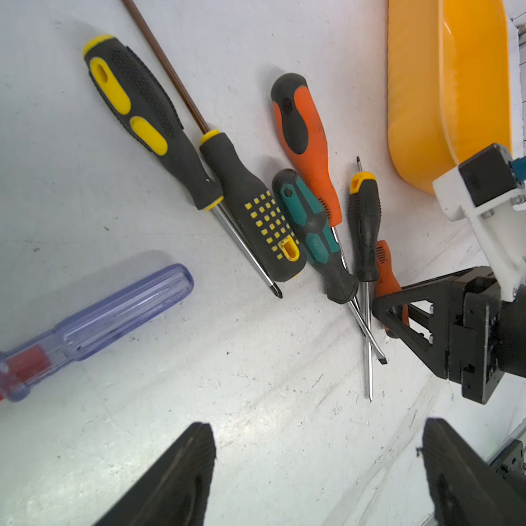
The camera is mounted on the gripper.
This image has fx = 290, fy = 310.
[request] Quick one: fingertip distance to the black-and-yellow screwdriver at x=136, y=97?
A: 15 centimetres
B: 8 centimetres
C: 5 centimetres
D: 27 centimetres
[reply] A
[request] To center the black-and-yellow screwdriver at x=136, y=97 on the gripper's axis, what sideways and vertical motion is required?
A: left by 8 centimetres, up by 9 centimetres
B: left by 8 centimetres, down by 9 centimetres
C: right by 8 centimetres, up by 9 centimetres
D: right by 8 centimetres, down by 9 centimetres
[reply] A
